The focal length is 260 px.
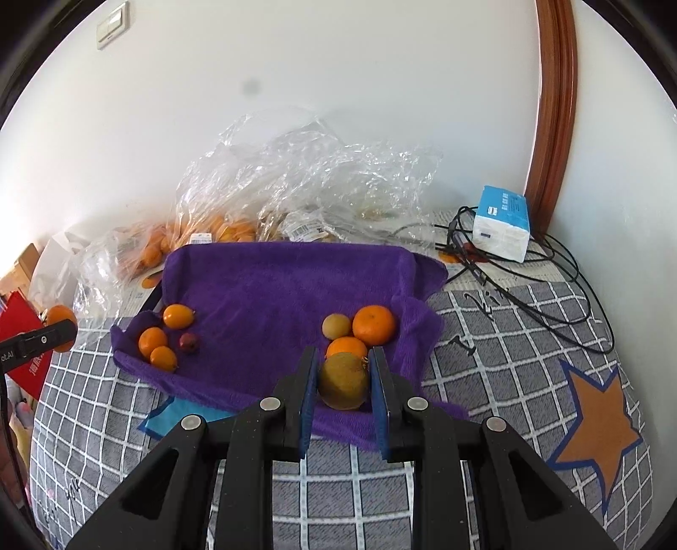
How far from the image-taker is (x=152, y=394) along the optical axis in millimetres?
218

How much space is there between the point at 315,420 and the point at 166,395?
6.99 inches

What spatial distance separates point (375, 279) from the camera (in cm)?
30.9

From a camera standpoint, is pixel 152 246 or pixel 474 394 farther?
pixel 152 246

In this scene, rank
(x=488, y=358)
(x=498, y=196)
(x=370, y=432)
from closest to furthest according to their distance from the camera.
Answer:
(x=370, y=432) → (x=488, y=358) → (x=498, y=196)

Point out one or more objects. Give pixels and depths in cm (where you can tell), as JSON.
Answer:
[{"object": "tangerine", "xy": [374, 324], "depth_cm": 23.7}, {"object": "orange fruit", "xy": [345, 347]}, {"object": "small dark red fruit", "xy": [188, 342], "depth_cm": 24.7}, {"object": "tissue pack", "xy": [502, 223], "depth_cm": 30.8}, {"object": "grey checked cloth", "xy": [486, 339], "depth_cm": 24.3}, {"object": "pale round fruit", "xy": [336, 326], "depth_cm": 24.8}]

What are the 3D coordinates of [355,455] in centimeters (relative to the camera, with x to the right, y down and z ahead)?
(1.0, 13.7, 18.2)

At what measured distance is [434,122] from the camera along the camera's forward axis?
1.154 feet

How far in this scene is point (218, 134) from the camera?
0.35 meters

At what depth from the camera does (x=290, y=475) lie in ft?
0.56

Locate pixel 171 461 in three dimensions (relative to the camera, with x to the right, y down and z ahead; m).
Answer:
(-0.048, 0.048, 0.048)

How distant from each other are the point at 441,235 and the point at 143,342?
0.44 meters

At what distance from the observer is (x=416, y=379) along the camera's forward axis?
0.659ft

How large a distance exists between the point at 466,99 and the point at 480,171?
0.471 ft

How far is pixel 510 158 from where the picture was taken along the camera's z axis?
385 millimetres

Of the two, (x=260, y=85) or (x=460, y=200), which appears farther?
(x=460, y=200)

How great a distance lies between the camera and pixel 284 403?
7.8 centimetres

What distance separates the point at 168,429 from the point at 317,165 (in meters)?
0.39
